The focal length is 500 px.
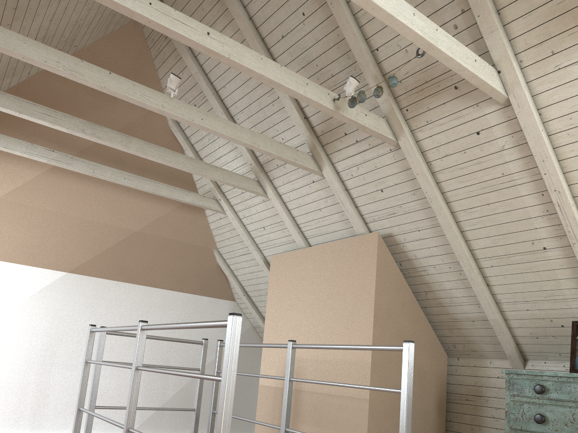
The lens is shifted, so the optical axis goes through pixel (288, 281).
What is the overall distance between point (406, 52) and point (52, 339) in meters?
3.27

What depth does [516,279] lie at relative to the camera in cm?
266

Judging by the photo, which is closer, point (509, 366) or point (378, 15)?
point (378, 15)

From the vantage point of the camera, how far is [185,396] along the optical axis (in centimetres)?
453

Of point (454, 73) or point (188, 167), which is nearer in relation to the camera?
point (454, 73)

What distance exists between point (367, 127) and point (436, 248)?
2.83 feet

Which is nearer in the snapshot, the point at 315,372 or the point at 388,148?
the point at 388,148

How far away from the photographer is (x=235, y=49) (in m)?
2.01

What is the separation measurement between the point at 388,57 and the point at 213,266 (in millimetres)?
2696

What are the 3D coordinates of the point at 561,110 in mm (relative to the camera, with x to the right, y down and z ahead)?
(1113, -696, 2028)

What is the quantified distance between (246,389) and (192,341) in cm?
192

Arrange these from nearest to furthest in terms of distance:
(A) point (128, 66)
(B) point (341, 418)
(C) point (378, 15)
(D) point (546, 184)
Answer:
(C) point (378, 15), (D) point (546, 184), (B) point (341, 418), (A) point (128, 66)

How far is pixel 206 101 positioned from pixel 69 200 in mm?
1303

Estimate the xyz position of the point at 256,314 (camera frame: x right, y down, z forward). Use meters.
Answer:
(-0.31, 0.32, 4.74)

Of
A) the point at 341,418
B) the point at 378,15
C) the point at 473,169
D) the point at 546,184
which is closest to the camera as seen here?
the point at 378,15

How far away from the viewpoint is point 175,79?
247cm

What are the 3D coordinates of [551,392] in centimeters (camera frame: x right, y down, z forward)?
(120, 51, 227)

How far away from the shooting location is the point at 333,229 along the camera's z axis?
3.36m

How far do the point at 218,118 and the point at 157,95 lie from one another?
1.11ft

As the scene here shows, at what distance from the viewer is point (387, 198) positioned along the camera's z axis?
9.50 feet

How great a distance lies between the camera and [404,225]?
9.63ft

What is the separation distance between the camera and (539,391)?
2.28 meters

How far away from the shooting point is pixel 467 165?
244 centimetres
